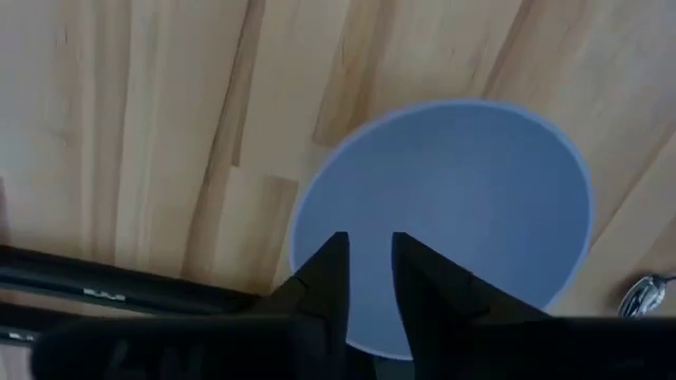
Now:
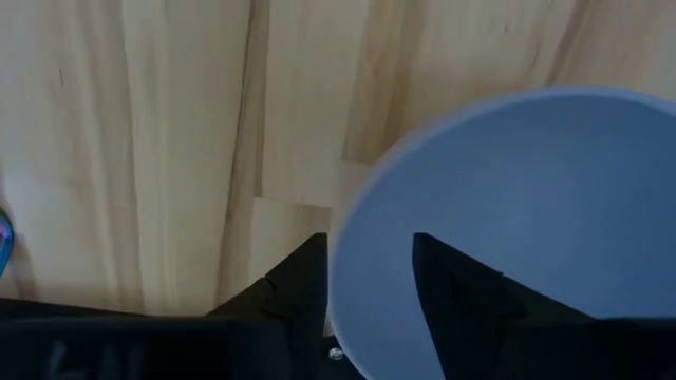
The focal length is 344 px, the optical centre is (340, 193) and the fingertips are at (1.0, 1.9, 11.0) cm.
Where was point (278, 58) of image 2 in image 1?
[267, 49]
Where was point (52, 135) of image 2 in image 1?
[49, 88]
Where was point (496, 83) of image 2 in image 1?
[443, 90]
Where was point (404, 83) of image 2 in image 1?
[369, 83]
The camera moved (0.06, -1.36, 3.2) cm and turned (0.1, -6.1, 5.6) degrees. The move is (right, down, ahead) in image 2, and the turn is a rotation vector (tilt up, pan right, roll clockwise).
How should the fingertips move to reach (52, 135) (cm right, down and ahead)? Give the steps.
Match in image 1: (49, 88)
Lens distortion: small
Corrected for the turn = (49, 88) rotated by (-0.1, 6.1, -5.6) degrees = (99, 122)
Parallax in x = 99 − 52 = 47 px
Pixels from centre = 99 − 340 = -241 px
Depth = (focal length × move right − pixels from centre × move ahead) / parallax = (344 × 0.06 − (-241) × 3.2) / 47 = (20.64 − (-771.2)) / 47 = 791.84 / 47 = 16.8 cm
Right of the camera ≈ -14.3 cm
Down from the camera ≈ -2.9 cm
Offset = (right, down, depth) − fingertips = (-14.3, -2.9, 16.8) − (1.0, 1.9, 11.0) = (-15.3, -4.8, 5.8) cm
Between the fingers? no
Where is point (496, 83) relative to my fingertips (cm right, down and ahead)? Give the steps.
Match in image 1: (443, 90)
Lens distortion: small
Corrected for the turn = (443, 90) rotated by (-0.1, 6.1, -5.6) degrees = (473, 75)
Parallax in x = 473 − 496 = -23 px
Pixels from centre = 473 − 340 = 133 px
Depth = (focal length × move right − pixels from centre × move ahead) / parallax = (344 × 0.06 − 133 × 3.2) / (-23) = (20.64 − 425.6) / (-23) = -404.96 / (-23) = 17.6 cm
Right of the camera = (x − centre x) × depth / focal length = (496 − 340) × 17.6 / 344 = 8.0 cm
Down from the camera = (y − centre y) × depth / focal length = (83 − 193) × 17.6 / 344 = -5.6 cm
Offset = (right, down, depth) − fingertips = (8.0, -5.6, 17.6) − (1.0, 1.9, 11.0) = (7.0, -7.5, 6.6) cm
Between the fingers? no
